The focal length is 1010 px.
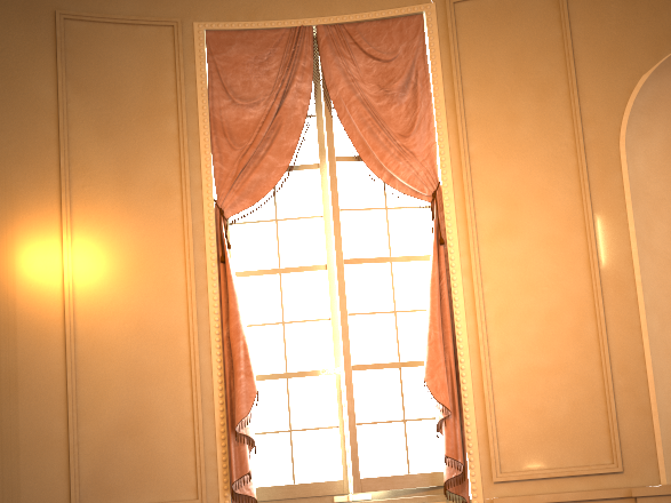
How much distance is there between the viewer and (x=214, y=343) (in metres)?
5.68

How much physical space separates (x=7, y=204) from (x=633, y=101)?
339 cm

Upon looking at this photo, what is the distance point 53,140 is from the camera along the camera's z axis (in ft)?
18.8

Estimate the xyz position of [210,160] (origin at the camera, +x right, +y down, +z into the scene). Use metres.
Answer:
(-0.71, -0.52, 5.91)

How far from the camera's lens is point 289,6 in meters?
6.16

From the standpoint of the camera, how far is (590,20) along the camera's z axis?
563 cm

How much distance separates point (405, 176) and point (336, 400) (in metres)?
1.35

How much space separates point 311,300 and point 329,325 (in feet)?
0.61

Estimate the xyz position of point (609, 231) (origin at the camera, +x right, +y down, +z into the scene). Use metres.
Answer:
(1.47, -0.11, 5.38)

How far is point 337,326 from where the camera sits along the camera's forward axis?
5.91 m

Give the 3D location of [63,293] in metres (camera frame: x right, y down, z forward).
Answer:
(-1.46, 0.23, 5.53)

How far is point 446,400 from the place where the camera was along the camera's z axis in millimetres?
5454

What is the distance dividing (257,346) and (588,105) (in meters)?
2.32

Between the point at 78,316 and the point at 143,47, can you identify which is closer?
the point at 78,316

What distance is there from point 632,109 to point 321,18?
1.92 m

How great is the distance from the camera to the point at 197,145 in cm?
593

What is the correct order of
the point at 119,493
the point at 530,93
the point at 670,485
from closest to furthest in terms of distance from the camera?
the point at 670,485
the point at 119,493
the point at 530,93

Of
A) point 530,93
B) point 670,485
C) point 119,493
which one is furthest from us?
point 530,93

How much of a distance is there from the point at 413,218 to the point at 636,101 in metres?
1.44

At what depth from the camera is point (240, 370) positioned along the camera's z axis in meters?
5.50

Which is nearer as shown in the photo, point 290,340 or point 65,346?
point 65,346

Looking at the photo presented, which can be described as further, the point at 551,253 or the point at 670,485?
the point at 551,253

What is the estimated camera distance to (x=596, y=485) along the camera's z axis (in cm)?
519
